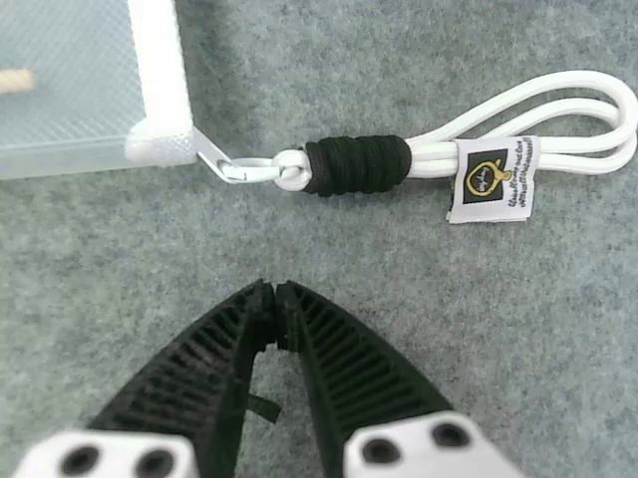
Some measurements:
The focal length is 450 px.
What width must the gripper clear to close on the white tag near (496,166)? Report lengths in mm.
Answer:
about 26 mm
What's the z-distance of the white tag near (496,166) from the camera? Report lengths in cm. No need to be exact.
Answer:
about 15 cm
